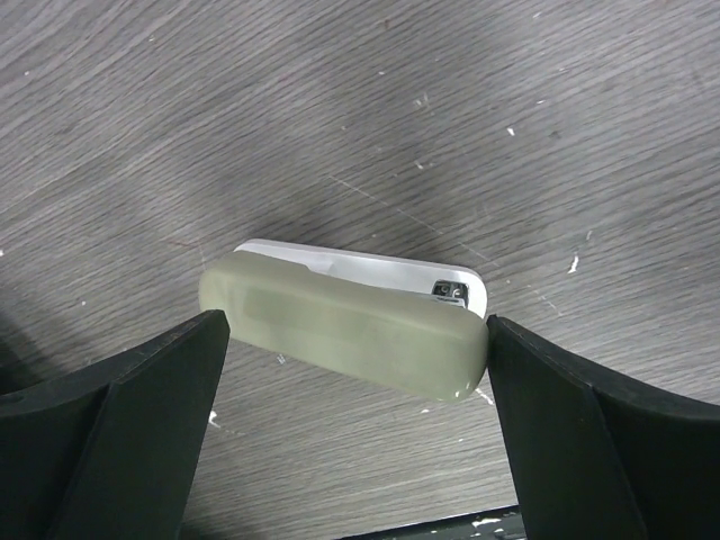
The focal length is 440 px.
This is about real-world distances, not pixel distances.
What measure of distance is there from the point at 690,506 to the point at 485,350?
0.247 feet

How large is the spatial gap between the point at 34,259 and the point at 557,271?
23.8 centimetres

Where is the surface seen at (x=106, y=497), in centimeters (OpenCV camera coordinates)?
(-4.6, 4.1, 7.9)

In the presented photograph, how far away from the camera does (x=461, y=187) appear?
0.17 meters

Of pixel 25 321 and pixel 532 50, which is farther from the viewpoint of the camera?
pixel 25 321

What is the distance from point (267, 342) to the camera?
15.5 cm

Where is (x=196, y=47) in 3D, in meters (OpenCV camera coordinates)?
(-0.061, -0.084, 0.164)

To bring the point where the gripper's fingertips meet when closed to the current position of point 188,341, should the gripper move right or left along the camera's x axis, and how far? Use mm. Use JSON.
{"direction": "left", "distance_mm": 43}

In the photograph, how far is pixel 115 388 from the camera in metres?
0.08

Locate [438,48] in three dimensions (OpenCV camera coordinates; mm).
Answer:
(27, -77, 152)

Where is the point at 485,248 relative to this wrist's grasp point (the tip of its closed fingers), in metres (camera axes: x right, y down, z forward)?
(0.052, -0.026, 0.025)

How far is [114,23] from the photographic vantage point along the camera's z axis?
165 mm

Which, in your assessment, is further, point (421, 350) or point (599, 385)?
point (421, 350)

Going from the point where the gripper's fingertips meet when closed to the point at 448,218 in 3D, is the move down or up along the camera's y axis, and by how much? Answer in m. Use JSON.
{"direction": "up", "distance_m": 0.038}

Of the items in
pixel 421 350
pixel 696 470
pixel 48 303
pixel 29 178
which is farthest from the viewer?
pixel 48 303

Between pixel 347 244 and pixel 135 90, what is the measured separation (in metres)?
0.10

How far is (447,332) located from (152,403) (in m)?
0.08

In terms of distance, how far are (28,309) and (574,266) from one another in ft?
0.85

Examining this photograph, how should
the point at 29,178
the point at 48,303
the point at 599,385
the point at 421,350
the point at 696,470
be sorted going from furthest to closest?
the point at 48,303 > the point at 29,178 > the point at 421,350 > the point at 599,385 > the point at 696,470

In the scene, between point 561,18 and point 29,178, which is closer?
point 561,18

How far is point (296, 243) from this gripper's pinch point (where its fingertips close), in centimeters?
5.3

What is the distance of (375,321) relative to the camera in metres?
0.14

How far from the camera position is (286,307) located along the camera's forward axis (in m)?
0.15

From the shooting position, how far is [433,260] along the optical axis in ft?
0.59

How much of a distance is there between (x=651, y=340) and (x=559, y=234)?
0.06 meters

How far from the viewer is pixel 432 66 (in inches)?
6.08

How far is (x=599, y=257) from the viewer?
169 millimetres
